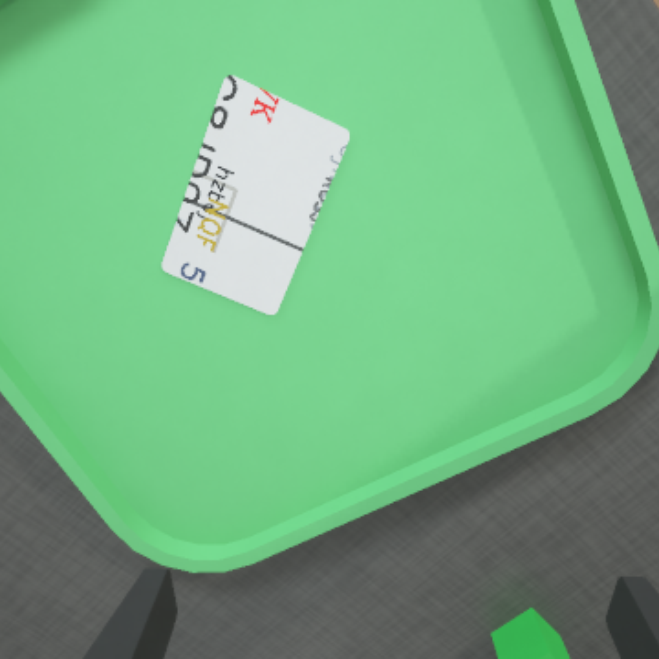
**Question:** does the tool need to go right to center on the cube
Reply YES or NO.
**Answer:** YES.

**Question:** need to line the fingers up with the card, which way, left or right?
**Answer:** left

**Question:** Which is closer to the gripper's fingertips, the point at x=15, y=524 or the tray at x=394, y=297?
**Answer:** tray

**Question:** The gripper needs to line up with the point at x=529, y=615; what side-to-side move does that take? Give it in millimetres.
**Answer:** right 88

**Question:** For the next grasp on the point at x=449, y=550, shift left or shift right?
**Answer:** right

